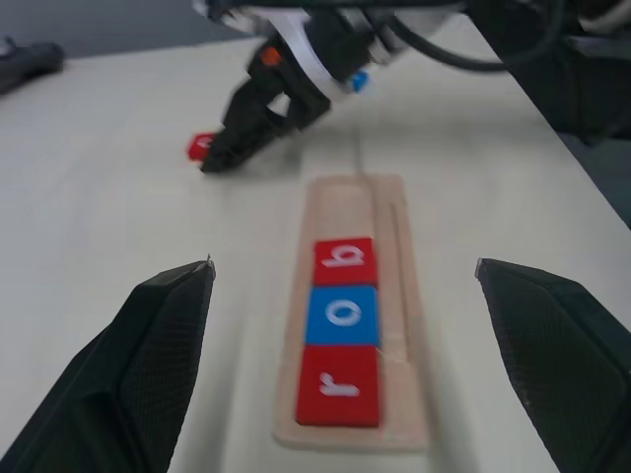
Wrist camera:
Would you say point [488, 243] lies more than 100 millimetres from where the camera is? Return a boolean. true
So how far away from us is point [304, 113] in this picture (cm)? about 25.8 centimetres
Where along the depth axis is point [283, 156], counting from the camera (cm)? about 30.0 centimetres
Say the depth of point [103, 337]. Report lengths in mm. about 66 millimetres
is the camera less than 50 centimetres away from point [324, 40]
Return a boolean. true
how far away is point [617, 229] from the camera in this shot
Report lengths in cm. about 20.2 centimetres
